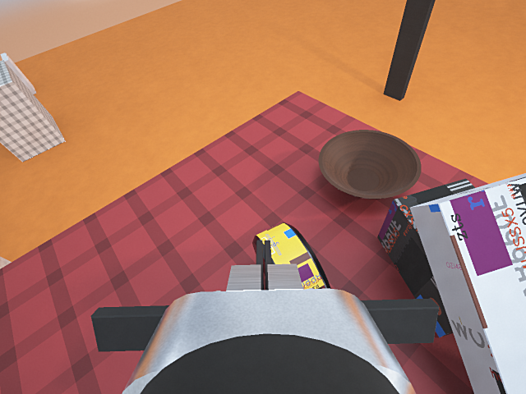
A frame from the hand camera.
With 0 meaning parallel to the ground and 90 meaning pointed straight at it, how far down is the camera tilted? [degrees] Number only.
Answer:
51
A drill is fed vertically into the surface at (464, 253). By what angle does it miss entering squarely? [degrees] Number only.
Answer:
33
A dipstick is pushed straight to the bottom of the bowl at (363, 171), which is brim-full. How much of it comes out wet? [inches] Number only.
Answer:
1.3
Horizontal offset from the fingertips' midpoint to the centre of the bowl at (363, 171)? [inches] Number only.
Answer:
7.4
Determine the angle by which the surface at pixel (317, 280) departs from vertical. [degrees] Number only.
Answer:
52
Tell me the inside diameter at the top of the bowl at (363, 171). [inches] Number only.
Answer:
4.1
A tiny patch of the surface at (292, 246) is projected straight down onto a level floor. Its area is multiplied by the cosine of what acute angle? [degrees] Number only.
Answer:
2
